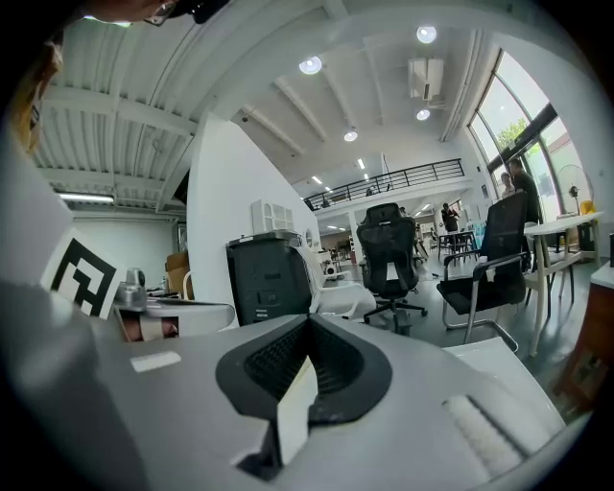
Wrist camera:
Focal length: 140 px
**How far off is the surface at column 233, row 164 from whoever took this picture? Measure in cm. Number only.**
213.5

**The surface at column 280, row 280 closer than 59 centimeters to the lens? Write 1 for yes and 0 for no.**
0

**From the camera's point of view, which is nearer: the surface at column 302, row 146 or the surface at column 205, row 144?**
surface at column 205, row 144

**Estimate the camera's range to the surface at column 213, row 223. Measure in cm. Number only.**
101.1

**What distance is the surface at column 203, row 164 from the camera at? Measure in cm. Number only.**
95.5

**is the camera less than 60 centimeters away from the surface at column 295, row 301
Write 1 for yes and 0 for no.**
0

